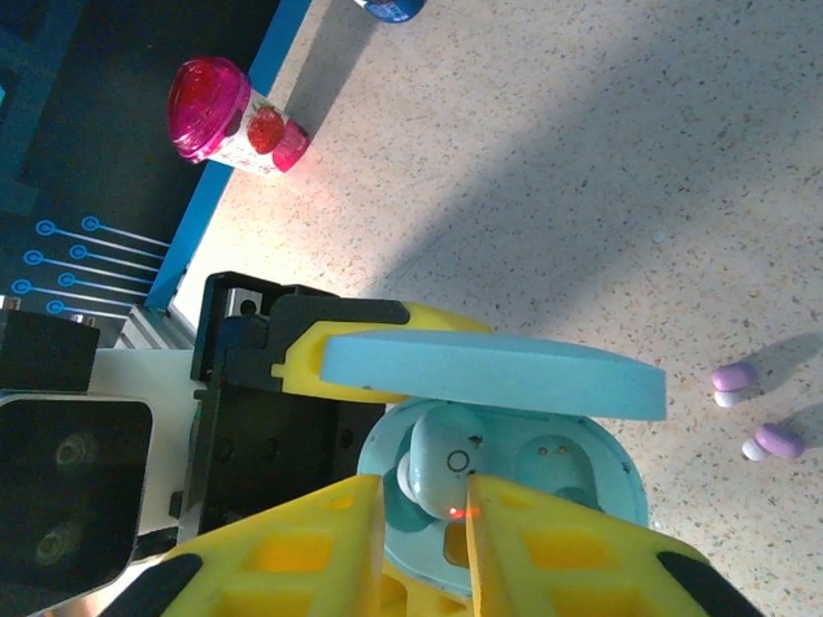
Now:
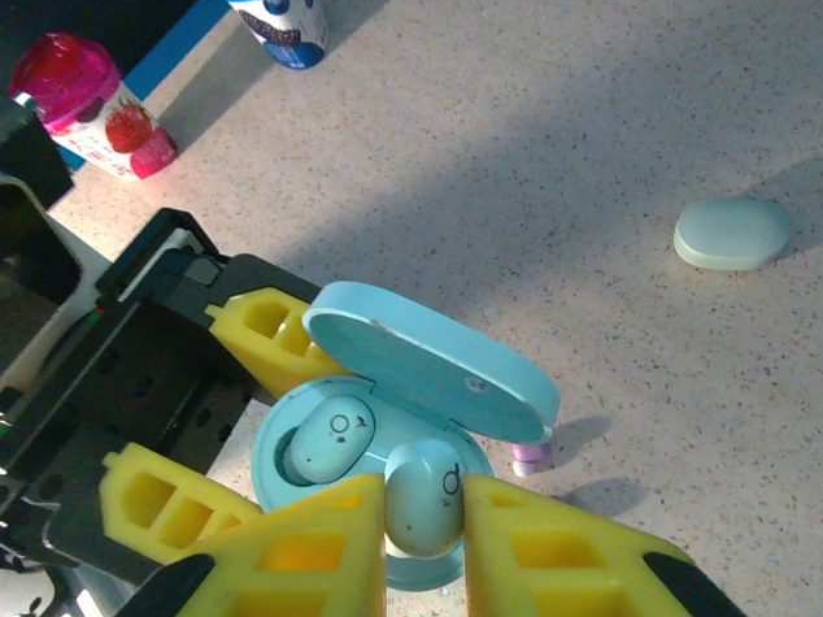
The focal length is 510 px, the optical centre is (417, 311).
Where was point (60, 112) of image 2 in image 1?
[211, 132]
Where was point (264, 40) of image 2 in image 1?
[364, 3]
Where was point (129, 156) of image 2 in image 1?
[270, 155]
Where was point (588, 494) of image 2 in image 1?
[810, 417]
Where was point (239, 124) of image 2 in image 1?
[358, 95]
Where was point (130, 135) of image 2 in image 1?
[268, 136]
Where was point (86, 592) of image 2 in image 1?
hidden
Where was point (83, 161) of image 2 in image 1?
[234, 170]
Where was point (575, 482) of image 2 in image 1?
[792, 407]
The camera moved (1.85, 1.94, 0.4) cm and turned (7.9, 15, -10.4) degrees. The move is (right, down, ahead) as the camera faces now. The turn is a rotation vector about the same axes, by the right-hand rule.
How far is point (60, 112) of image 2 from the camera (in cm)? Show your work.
In image 1: (211, 132)
Lens distortion: small
With the camera's turn undone = (211, 132) rotated by (-7.9, -15, 10.4) degrees = (84, 138)
Disparity in y = 138 - 112 = 26 px
Pixels from centre = 138 - 311 = -173 px
Depth = (focal length × move down - pixels from centre × move ahead) / disparity = (510 × 1.94 - (-173) × 0.4) / 26 = (989.4 - (-69.2)) / 26 = 1058.6 / 26 = 40.7 cm
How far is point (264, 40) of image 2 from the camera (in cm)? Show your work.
In image 1: (364, 3)
Lens distortion: small
With the camera's turn undone = (364, 3) rotated by (-7.9, -15, 10.4) degrees = (282, 64)
Disparity in y = 64 - 40 = 24 px
Pixels from centre = 64 - 311 = -247 px
Depth = (focal length × move down - pixels from centre × move ahead) / disparity = (510 × 1.94 - (-247) × 0.4) / 24 = (989.4 - (-98.8)) / 24 = 1088.2 / 24 = 45.3 cm
